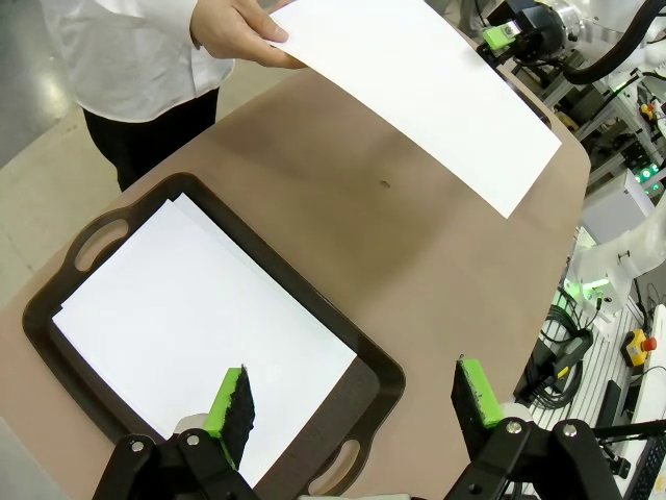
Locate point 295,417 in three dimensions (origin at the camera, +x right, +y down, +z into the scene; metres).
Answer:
(-0.051, 0.172, 0.408)

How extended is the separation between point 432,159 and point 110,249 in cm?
51.0

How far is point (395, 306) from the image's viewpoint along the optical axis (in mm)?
497

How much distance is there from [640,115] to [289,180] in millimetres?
2296

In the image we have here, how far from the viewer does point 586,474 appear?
6.9 centimetres

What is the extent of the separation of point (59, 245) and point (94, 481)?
1.20 meters

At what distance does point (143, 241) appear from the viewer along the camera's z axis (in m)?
0.41

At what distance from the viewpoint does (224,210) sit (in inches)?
17.53

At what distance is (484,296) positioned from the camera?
553 mm

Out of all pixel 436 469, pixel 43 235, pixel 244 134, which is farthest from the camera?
pixel 43 235

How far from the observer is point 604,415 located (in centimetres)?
75.3

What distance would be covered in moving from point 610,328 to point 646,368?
0.650 ft

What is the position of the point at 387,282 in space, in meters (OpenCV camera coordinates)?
(0.066, 0.020, 0.504)

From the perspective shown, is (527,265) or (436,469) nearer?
(436,469)

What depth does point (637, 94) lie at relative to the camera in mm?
1532

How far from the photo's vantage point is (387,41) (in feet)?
1.05

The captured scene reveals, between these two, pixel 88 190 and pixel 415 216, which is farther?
pixel 88 190

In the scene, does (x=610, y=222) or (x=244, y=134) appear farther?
(x=610, y=222)

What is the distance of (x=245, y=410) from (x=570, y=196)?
847 mm

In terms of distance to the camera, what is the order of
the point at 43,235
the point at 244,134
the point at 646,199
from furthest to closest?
the point at 646,199, the point at 43,235, the point at 244,134

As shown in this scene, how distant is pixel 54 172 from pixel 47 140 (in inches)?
7.78

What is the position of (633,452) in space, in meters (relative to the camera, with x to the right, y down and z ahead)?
(0.743, 0.465, 0.652)

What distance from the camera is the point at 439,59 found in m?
0.34
